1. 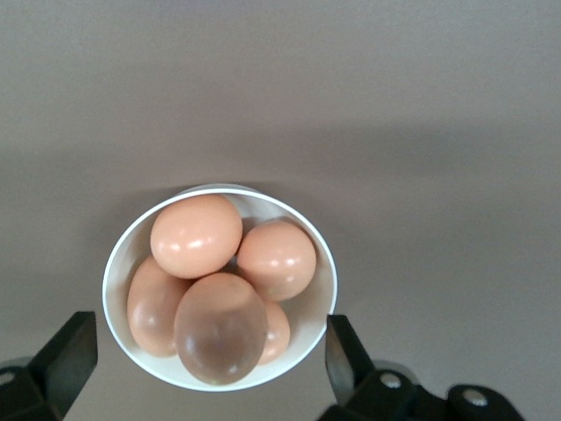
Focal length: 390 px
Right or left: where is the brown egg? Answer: Left
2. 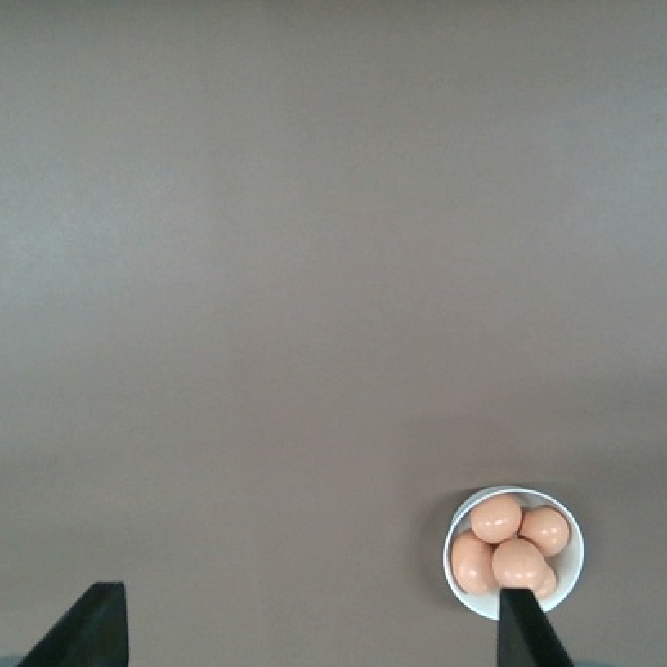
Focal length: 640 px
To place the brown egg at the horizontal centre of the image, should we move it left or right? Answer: Left
